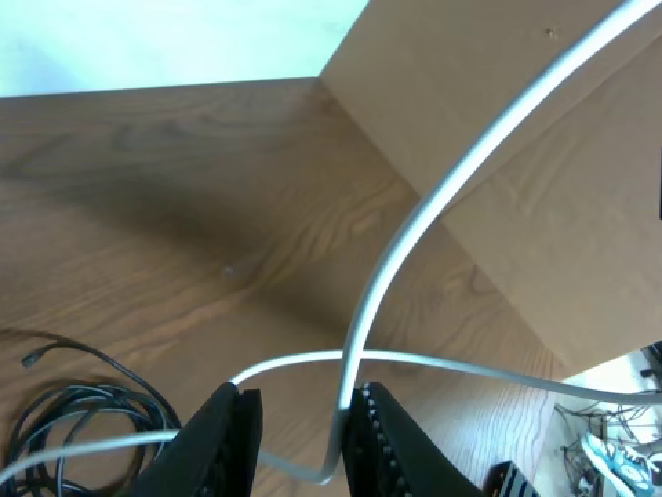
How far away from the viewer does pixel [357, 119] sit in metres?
0.983
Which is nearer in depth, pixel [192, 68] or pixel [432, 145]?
pixel [192, 68]
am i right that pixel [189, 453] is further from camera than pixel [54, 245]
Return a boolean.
False
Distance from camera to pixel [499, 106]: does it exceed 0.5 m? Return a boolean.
True
